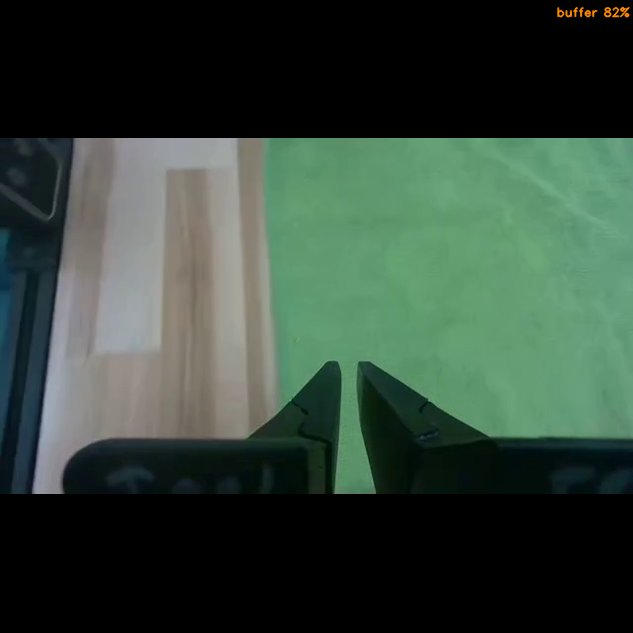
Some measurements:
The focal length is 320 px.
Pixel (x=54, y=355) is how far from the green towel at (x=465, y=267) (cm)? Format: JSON {"value_cm": 22.6}
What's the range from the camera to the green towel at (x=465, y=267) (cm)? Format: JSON {"value_cm": 19.0}
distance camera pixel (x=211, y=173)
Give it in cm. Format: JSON {"value_cm": 19.3}
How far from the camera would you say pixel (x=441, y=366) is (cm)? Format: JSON {"value_cm": 17.3}
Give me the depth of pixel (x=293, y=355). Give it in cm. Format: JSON {"value_cm": 16.8}
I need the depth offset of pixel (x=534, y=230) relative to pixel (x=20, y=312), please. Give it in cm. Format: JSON {"value_cm": 4.1}
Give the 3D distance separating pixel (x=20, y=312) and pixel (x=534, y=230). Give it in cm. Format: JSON {"value_cm": 29.4}
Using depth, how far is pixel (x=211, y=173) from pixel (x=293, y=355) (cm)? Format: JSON {"value_cm": 12.1}
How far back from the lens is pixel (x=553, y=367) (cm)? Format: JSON {"value_cm": 17.8}
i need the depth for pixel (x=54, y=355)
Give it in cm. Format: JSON {"value_cm": 15.8}
